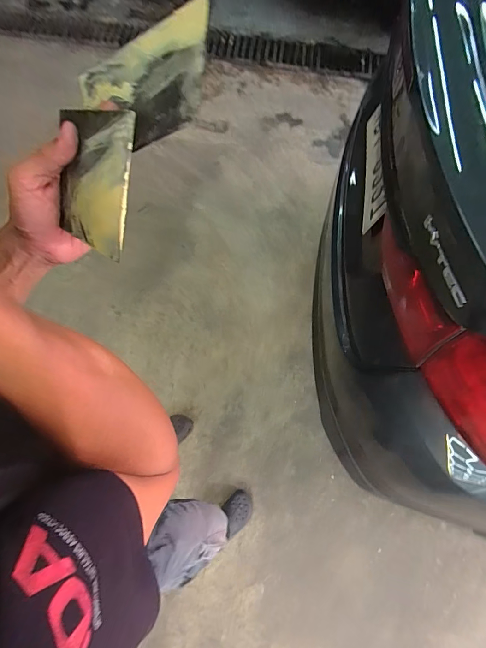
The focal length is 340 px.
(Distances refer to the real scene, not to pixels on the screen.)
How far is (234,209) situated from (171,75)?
5.005ft

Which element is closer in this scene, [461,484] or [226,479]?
[461,484]

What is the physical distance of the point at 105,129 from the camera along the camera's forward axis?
31.8 cm

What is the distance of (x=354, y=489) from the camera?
1.232 metres

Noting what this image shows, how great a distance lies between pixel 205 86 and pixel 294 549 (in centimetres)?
244.9

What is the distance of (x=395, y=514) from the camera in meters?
1.185

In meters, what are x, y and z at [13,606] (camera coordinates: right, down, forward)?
(-0.102, 0.126, 0.143)

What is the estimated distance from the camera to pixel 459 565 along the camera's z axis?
3.712ft

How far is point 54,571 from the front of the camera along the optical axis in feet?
0.534

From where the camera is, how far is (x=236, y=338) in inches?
59.87

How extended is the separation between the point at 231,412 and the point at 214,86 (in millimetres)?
1903

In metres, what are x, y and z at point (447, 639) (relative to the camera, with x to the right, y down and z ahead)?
(0.707, 1.091, 1.022)

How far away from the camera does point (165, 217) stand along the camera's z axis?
70.98 inches

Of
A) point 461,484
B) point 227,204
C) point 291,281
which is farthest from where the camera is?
point 227,204

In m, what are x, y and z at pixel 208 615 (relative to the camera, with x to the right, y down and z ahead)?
(-0.119, 1.022, 1.089)

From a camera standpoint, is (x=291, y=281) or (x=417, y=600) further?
(x=291, y=281)

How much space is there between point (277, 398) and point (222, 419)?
0.811 ft

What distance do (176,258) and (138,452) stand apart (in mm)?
1569

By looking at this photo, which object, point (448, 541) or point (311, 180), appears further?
point (311, 180)

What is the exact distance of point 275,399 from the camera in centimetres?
141.4

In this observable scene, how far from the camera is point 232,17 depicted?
224.8cm

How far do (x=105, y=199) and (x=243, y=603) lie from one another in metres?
1.351

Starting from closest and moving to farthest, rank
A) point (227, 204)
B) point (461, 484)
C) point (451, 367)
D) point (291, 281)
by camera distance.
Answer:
point (451, 367) < point (461, 484) < point (291, 281) < point (227, 204)
